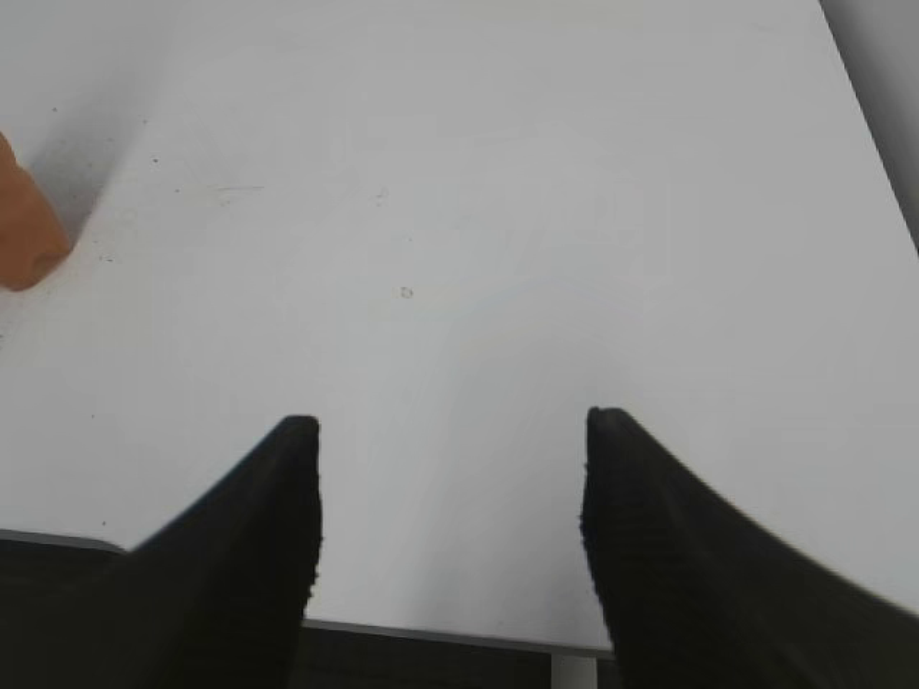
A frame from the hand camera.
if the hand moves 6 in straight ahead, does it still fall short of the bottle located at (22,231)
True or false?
true

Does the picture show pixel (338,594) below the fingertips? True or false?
true

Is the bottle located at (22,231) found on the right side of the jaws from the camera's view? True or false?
false

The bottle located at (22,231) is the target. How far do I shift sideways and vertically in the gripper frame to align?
8.8 in to the left; 1.5 in down

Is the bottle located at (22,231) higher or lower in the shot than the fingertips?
higher

